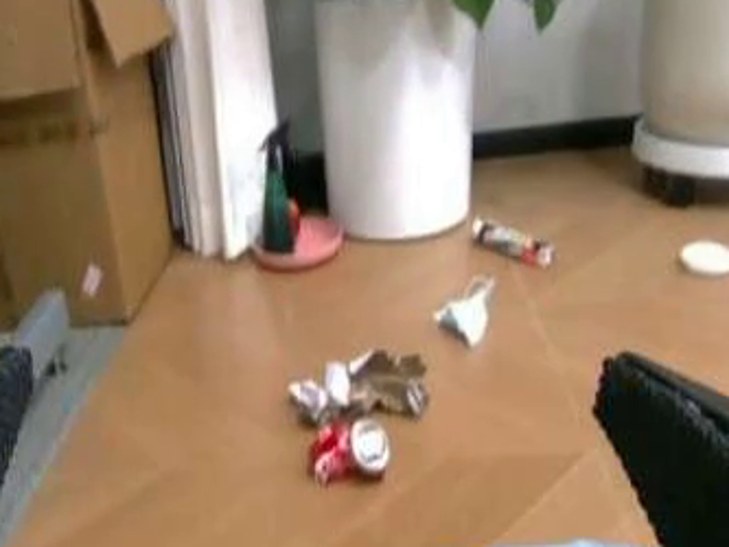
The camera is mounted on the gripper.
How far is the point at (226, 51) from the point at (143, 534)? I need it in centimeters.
About 91.0 cm, straight-line.
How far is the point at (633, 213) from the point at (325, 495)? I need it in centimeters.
About 105.8 cm, straight-line.
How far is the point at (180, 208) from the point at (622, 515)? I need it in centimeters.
About 115.7 cm, straight-line.
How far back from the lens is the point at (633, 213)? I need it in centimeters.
About 169.3 cm.
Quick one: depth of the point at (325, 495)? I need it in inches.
About 35.8 in.
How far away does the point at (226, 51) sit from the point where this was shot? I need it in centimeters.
Depth: 153.0 cm.
